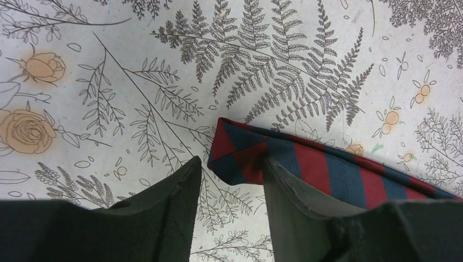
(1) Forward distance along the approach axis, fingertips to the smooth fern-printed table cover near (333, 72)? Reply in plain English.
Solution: Ignoring sideways offset, the smooth fern-printed table cover near (333, 72) is ahead of the fingertips along the approach axis by 6.3 cm.
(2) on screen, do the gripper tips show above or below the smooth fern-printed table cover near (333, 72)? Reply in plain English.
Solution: In the photo, the gripper tips are below the smooth fern-printed table cover near (333, 72).
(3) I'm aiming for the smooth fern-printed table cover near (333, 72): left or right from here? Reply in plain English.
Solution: To grasp the smooth fern-printed table cover near (333, 72), the jaws have to slide right.
